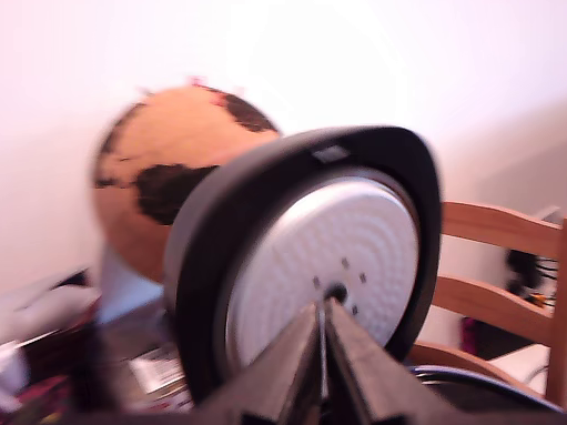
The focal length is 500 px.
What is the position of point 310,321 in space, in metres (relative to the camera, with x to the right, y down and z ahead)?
(0.006, 0.025, 0.116)

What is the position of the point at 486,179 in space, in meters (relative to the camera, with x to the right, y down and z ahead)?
(0.421, -0.069, 1.029)

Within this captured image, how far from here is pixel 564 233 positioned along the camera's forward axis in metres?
0.615

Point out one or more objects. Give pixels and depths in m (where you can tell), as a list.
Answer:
- chair (508, 307): 0.696 m
- raised lid (309, 255)
- brown globe (159, 172): 0.506 m

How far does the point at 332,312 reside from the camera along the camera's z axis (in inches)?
4.76

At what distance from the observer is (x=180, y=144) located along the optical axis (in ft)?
1.694

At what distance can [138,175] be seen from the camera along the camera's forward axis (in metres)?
0.512

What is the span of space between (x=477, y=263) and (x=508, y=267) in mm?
118

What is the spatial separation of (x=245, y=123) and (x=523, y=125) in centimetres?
74.2

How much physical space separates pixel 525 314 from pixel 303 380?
67.5 cm

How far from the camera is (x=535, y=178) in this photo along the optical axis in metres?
1.111

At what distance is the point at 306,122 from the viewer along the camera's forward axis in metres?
0.782

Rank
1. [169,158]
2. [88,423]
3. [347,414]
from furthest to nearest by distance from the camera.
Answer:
[169,158], [347,414], [88,423]

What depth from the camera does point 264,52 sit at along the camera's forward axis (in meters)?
0.716

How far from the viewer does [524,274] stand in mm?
1100

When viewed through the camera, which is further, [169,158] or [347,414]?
[169,158]

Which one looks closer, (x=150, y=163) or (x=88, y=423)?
(x=88, y=423)

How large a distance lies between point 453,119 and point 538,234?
367 millimetres
